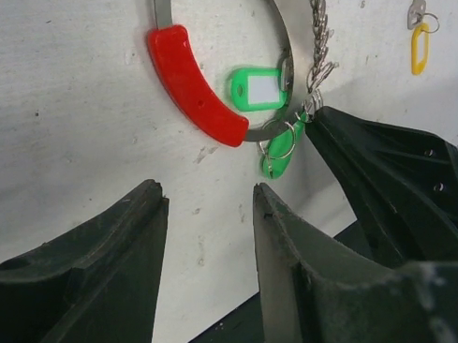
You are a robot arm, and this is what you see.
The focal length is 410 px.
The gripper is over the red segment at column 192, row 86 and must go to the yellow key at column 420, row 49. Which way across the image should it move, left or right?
right
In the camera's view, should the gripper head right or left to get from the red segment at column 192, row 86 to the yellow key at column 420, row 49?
right
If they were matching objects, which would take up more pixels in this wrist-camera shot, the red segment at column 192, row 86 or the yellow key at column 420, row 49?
the red segment
